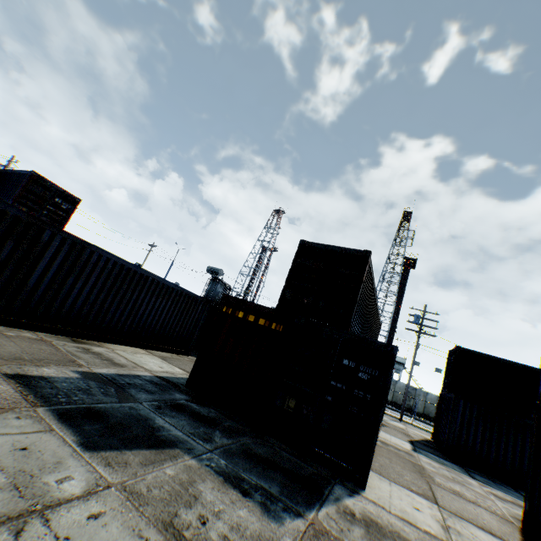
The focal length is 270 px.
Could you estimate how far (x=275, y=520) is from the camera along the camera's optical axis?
3.52 metres

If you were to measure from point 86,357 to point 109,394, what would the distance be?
2556 mm

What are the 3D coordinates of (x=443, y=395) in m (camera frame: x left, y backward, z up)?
(-10.96, -17.16, -7.91)

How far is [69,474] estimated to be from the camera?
2.96 meters

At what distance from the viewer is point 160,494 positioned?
3.18 meters

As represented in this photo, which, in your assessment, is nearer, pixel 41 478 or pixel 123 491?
pixel 41 478

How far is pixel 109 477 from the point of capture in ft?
10.3

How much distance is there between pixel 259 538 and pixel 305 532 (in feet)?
2.52

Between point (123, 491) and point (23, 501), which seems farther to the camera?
point (123, 491)

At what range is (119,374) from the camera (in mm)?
6988

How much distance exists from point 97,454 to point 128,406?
1883 millimetres

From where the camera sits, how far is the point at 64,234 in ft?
26.5

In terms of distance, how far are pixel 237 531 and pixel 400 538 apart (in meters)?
2.92

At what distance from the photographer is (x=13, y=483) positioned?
2586 millimetres

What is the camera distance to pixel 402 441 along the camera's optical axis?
1284cm

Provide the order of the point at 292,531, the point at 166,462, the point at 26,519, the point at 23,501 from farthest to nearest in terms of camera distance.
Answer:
the point at 166,462, the point at 292,531, the point at 23,501, the point at 26,519

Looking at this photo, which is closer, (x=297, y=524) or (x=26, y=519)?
(x=26, y=519)

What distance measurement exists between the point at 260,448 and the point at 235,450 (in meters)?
0.78

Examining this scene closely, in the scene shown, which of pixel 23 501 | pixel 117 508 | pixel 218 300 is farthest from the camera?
pixel 218 300

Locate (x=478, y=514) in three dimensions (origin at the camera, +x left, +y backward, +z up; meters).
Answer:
(-5.16, -6.70, -6.04)

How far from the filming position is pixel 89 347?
330 inches

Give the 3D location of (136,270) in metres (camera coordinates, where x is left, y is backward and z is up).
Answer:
(5.14, -10.38, 0.02)

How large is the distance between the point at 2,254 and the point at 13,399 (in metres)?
4.90
